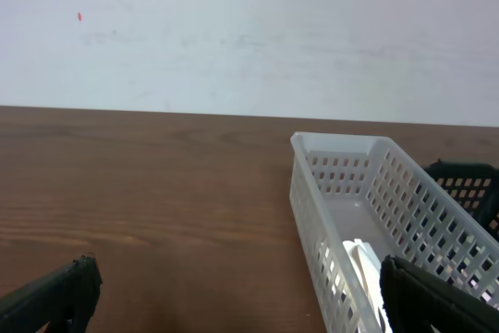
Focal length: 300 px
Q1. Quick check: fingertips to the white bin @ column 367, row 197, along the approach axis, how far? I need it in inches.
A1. 10 inches.

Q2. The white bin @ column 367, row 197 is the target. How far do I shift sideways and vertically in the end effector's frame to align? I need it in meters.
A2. 0.17 meters to the right, then 0.13 meters down.

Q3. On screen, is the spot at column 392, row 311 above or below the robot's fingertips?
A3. Below.

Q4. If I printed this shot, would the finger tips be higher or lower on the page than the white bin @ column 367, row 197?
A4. Lower.

